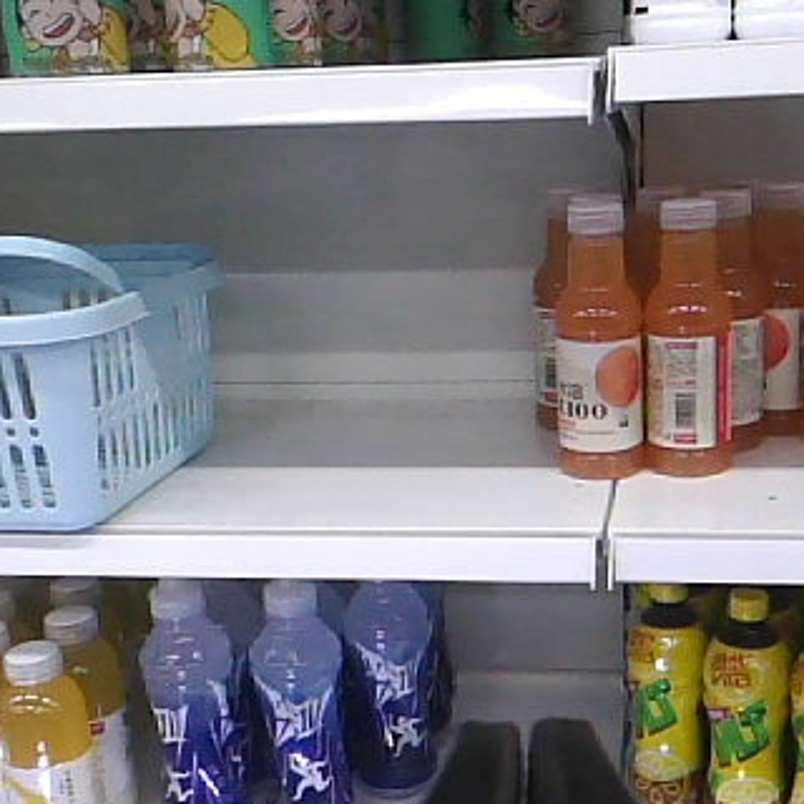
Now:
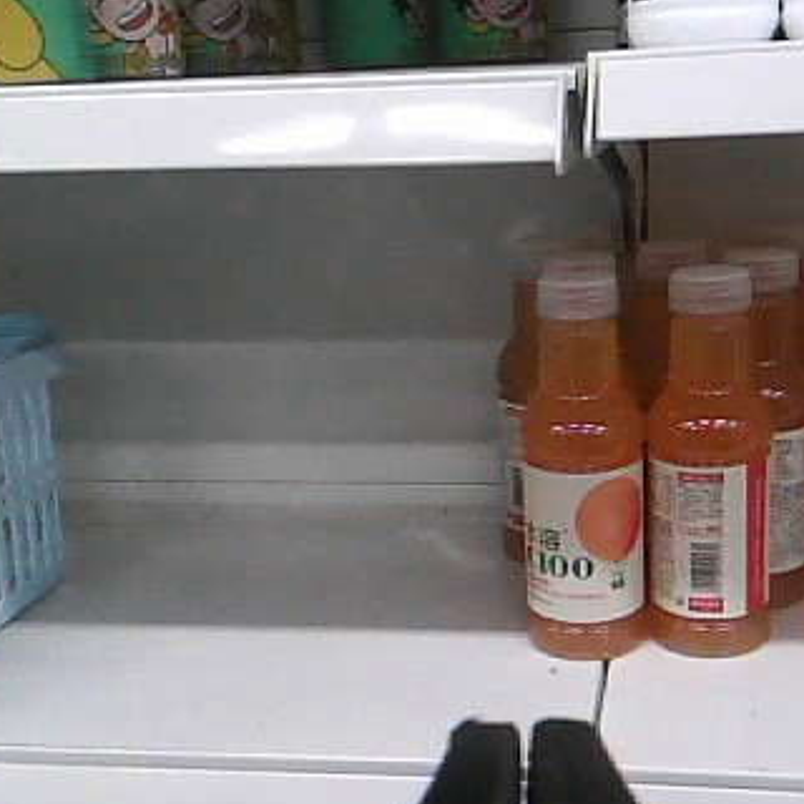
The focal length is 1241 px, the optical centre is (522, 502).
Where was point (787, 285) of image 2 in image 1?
[743, 214]
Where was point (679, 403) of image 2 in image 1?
[667, 294]
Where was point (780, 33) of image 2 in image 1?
[732, 35]
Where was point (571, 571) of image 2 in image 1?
[591, 414]
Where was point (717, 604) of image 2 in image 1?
[693, 437]
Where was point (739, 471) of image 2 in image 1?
[708, 340]
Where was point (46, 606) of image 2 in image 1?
[203, 458]
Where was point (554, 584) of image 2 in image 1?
[578, 424]
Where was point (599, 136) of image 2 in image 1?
[615, 101]
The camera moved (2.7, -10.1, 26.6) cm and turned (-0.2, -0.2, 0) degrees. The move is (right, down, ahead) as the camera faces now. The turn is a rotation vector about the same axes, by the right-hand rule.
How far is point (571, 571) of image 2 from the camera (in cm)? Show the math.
Match in image 1: (591, 414)
Lens distortion: small
Corrected for the turn = (591, 414) rotated by (0.2, 0.2, 0) degrees = (595, 410)
Parallax in y = 410 - 571 = -161 px
Pixels from centre = 410 - 502 = -92 px
Depth = (focal length * move down - pixels from centre * move ahead) / parallax = (1241 * (-10.1) - (-92) * 26.6) / (-161) = (-12534.1 - (-2447.2)) / (-161) = -10086.9 / (-161) = 62.7 cm
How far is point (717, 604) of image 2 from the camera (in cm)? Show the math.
Match in image 1: (693, 437)
Lens distortion: small
Corrected for the turn = (693, 437) rotated by (0.2, 0.2, 0) degrees = (697, 433)
Parallax in y = 433 - 604 = -171 px
Pixels from centre = 433 - 502 = -69 px
Depth = (focal length * move down - pixels from centre * move ahead) / parallax = (1241 * (-10.1) - (-69) * 26.6) / (-171) = (-12534.1 - (-1835.4)) / (-171) = -10698.7 / (-171) = 62.6 cm
